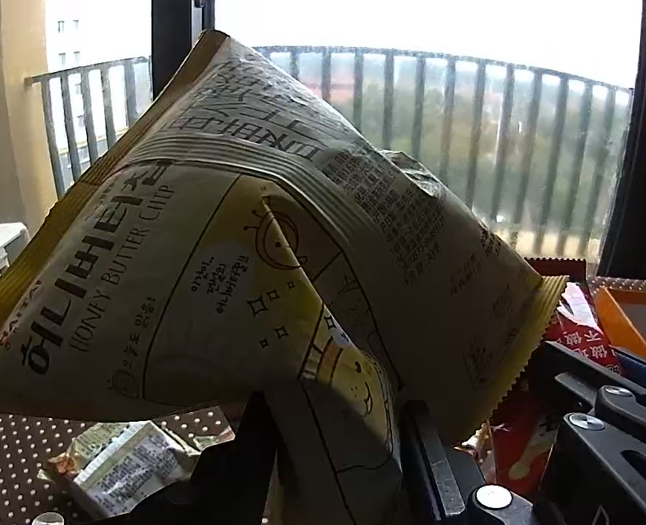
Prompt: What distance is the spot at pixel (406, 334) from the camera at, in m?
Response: Roughly 0.111 metres.

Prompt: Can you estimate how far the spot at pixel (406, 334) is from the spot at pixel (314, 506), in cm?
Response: Roughly 4.7 centimetres.

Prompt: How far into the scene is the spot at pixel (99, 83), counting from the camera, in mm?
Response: Roughly 1885 millimetres.

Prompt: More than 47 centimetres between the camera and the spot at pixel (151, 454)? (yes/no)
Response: No.

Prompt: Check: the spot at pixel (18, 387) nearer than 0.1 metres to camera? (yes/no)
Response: Yes.

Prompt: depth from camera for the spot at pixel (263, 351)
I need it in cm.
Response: Roughly 8.6 centimetres.

